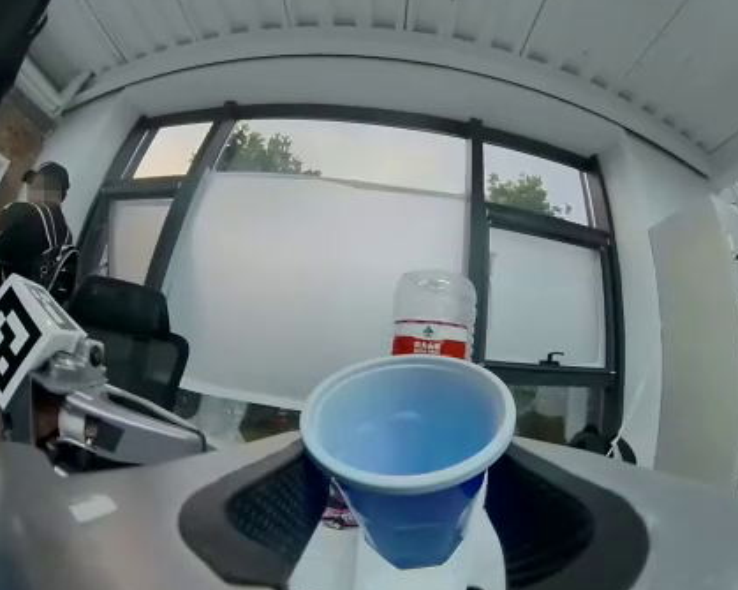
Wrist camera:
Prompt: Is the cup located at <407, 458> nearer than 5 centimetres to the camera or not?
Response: no

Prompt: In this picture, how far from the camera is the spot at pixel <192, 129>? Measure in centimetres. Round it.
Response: The depth is 164 centimetres.

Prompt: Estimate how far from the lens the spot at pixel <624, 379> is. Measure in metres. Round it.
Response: I'd say 0.97 metres.

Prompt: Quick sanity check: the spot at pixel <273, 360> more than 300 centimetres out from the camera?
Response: no

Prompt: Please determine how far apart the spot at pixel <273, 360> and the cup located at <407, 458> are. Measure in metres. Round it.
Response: Roughly 1.24 metres in a straight line.

